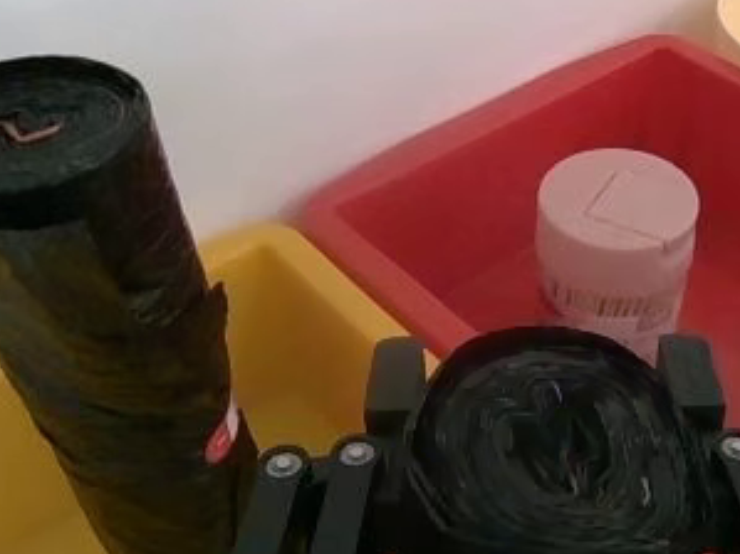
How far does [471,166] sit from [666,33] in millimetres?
109

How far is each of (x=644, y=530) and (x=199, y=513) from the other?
0.455 feet

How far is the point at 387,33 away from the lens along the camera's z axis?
0.315 meters

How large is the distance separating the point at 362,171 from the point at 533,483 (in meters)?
0.206

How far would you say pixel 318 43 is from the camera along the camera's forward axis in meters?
0.301

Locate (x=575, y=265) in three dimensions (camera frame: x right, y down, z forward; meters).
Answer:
(0.061, -0.003, 0.283)

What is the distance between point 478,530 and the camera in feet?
0.434

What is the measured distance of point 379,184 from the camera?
32.6 centimetres

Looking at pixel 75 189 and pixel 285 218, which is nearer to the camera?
pixel 75 189

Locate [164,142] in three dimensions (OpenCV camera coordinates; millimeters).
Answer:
(-57, -38, 286)

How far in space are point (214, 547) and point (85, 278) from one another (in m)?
0.097

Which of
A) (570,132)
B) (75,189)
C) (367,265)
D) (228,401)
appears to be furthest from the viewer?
(570,132)

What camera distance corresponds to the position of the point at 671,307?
29.5cm

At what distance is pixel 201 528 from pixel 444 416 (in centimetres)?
11.8

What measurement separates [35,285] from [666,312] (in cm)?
18.7

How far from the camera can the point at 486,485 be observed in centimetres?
13.9

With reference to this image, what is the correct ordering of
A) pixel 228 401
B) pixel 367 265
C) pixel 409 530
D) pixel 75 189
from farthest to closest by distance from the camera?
pixel 367 265, pixel 228 401, pixel 75 189, pixel 409 530

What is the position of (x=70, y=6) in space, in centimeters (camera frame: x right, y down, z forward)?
(-7.2, -6.6, 25.0)

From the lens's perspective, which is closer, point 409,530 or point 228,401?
point 409,530

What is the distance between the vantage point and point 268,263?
0.310 meters

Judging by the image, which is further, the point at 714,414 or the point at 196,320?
the point at 196,320

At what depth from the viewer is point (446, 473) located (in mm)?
142

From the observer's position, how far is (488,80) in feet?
1.159
